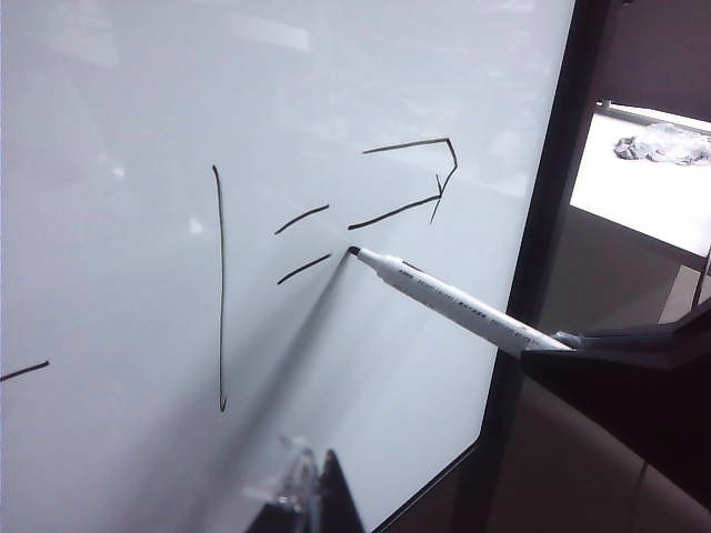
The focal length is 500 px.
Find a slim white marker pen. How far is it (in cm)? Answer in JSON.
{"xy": [492, 324], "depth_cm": 23.1}
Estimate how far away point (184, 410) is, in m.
0.239
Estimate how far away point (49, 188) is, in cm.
16.2
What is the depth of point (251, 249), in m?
0.228
